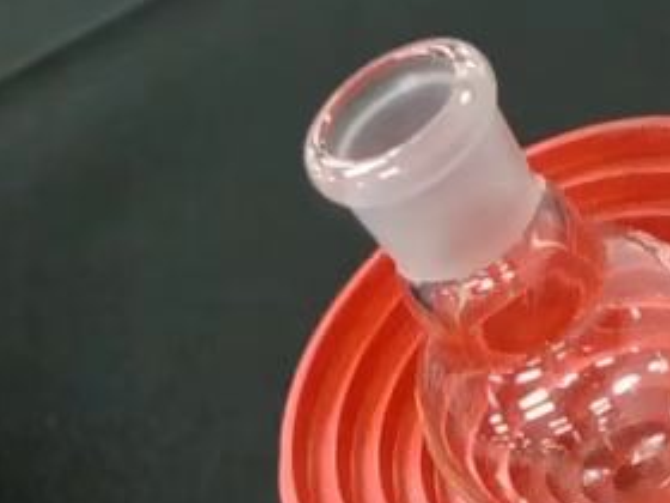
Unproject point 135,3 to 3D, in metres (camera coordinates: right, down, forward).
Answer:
(-0.060, -0.074, 0.458)

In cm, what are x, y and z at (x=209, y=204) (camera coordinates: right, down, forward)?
(-3.1, -1.1, 36.7)

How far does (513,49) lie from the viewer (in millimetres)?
348

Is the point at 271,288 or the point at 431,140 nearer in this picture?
the point at 431,140

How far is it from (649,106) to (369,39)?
0.094 metres

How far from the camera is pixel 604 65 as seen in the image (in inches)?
12.89

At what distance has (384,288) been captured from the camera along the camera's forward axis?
242mm

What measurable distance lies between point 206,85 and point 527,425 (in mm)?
223

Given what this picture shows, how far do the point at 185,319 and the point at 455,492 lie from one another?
13.8cm

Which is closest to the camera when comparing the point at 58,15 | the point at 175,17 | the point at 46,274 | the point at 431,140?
the point at 431,140

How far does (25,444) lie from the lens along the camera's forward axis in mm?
340

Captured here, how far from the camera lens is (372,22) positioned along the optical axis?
0.386m

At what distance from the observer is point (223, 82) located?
403 mm

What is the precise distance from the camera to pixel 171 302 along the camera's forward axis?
348mm

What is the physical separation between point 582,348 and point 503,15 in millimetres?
174

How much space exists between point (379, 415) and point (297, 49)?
18.1 centimetres

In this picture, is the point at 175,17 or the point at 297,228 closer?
the point at 297,228

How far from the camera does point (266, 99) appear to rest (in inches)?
15.23

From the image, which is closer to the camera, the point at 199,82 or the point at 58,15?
the point at 199,82

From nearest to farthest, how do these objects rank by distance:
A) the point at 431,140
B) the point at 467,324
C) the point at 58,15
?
the point at 431,140 → the point at 467,324 → the point at 58,15

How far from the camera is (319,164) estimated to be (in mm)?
186

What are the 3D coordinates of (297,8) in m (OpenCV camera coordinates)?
(-0.010, -0.066, 0.409)

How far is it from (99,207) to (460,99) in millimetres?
224
